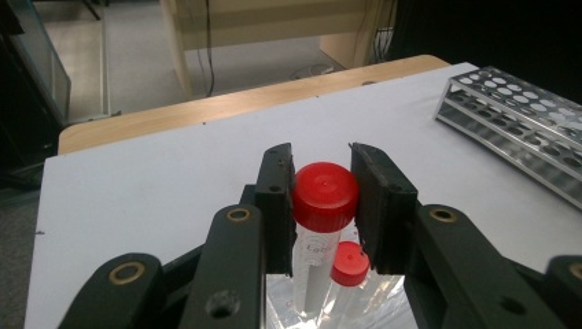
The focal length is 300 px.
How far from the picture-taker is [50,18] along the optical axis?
2682mm

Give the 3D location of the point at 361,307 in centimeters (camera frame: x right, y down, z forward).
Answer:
(4.6, 9.3, 19.3)

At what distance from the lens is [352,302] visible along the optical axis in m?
0.188

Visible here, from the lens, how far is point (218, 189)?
13.79 inches

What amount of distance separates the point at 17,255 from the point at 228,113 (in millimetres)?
1047

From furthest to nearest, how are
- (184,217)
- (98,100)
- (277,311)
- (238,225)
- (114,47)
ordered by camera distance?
(114,47)
(98,100)
(184,217)
(277,311)
(238,225)

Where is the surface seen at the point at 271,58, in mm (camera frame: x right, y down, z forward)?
(-145, -786, 2192)

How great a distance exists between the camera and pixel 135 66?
205.3cm

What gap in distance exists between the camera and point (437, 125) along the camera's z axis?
1.553 feet

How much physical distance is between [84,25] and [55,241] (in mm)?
3105

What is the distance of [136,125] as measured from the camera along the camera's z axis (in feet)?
1.524

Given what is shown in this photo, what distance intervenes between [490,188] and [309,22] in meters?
1.483

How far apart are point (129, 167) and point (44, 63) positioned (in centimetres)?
141.3

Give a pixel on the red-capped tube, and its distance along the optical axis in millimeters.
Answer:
[323,211], 92 millimeters

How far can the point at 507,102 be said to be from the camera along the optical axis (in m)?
0.398

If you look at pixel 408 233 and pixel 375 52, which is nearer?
pixel 408 233

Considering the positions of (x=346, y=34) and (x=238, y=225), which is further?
(x=346, y=34)

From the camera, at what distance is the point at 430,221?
7.0 cm
